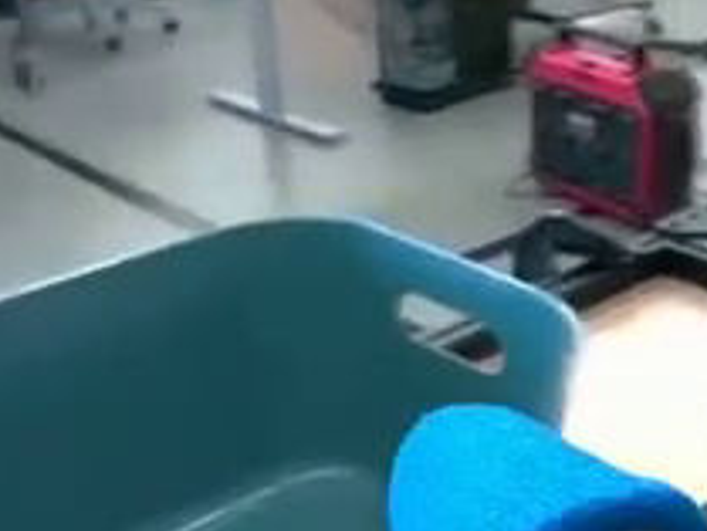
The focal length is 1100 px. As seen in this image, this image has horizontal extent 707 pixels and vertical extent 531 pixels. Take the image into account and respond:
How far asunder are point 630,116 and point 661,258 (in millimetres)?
2094

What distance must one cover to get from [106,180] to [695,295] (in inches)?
119.34

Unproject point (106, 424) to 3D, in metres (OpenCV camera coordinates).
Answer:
(-0.095, 0.064, 0.457)

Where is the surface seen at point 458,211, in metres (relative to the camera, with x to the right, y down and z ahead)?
(0.297, -0.147, 3.040)

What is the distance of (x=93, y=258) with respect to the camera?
3.04 meters

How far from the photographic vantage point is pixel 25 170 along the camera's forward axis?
3.71m

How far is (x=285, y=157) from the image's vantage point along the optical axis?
360.0cm

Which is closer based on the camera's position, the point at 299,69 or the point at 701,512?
the point at 701,512

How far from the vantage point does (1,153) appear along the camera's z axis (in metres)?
3.86

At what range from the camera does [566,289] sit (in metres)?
0.64

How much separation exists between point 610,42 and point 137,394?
8.886 ft

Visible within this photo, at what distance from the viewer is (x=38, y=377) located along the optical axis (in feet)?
1.44

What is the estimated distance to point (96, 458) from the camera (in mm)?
457

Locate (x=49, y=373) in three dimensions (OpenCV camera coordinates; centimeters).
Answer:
(-11.1, 4.2, 44.0)

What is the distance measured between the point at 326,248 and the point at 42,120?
383.4 cm

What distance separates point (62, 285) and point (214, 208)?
111.18 inches

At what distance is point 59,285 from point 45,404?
46 millimetres

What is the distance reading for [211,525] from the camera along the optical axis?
0.48 metres

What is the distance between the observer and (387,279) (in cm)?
45.8
